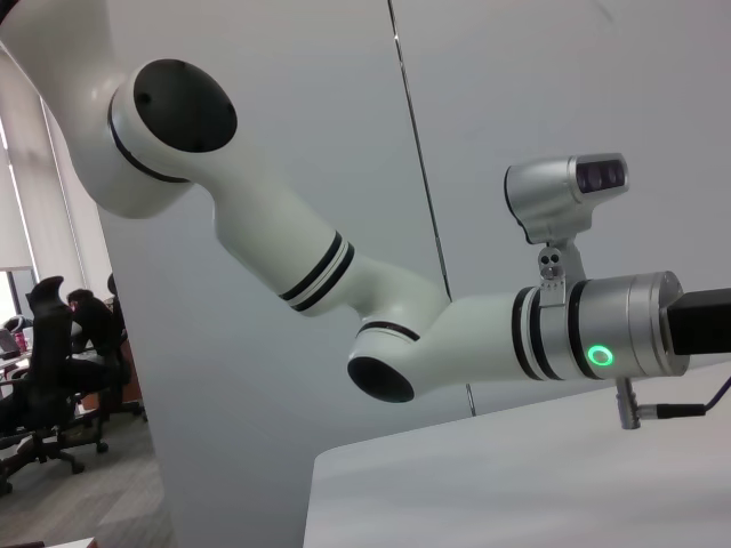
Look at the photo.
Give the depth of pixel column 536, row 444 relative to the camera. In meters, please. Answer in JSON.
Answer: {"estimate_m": 0.664}
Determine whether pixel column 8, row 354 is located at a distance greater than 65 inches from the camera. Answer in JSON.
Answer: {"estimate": true}
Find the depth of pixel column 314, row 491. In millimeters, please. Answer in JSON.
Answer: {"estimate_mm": 663}
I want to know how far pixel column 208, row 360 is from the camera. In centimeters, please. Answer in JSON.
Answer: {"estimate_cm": 82.0}
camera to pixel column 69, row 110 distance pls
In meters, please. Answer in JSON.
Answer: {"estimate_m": 0.428}
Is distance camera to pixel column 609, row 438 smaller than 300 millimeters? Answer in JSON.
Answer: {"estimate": false}
